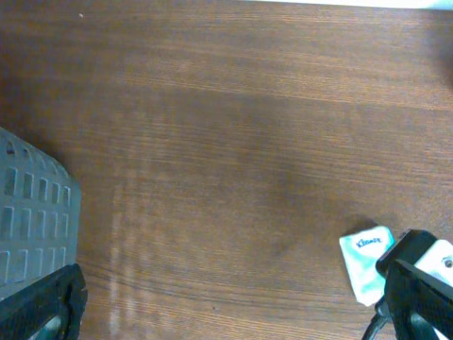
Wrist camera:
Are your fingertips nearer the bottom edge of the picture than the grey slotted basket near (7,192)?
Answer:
yes
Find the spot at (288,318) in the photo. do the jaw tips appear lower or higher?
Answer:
higher
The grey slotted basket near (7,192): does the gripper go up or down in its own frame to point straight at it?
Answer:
down
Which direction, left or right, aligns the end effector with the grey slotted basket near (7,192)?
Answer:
left
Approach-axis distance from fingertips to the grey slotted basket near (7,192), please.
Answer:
15.3 centimeters
